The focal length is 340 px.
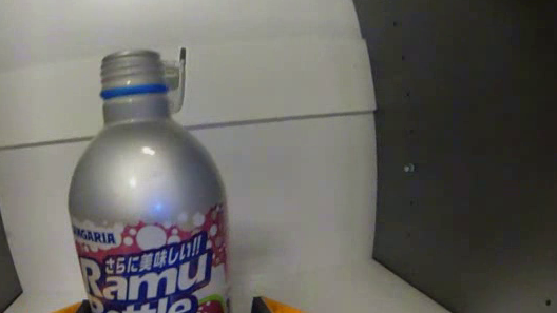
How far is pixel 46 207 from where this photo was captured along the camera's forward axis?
22.7 cm

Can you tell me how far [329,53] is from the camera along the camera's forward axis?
0.908ft

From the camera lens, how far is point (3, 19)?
201 millimetres

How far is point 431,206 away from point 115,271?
0.710 ft

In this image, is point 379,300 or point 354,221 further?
point 354,221

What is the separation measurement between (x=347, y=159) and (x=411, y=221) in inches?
3.22

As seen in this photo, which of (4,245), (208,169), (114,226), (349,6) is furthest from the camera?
(349,6)

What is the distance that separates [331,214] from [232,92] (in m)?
0.144

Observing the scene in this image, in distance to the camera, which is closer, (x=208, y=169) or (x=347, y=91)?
(x=208, y=169)

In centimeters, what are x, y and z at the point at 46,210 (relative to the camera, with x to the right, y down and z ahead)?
(-18.8, 5.2, 22.7)

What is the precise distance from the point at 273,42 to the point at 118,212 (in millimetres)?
214

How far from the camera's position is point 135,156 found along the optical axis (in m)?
0.106

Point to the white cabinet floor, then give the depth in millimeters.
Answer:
(425, 302), 219 millimeters

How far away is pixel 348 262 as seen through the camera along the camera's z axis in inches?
11.99

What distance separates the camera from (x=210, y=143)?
257 millimetres

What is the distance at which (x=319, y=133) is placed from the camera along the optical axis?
280 mm

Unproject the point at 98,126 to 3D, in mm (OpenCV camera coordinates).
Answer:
(-137, -27, 231)

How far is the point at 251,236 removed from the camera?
27.3cm

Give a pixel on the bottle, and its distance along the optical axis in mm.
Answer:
(153, 250), 103 mm
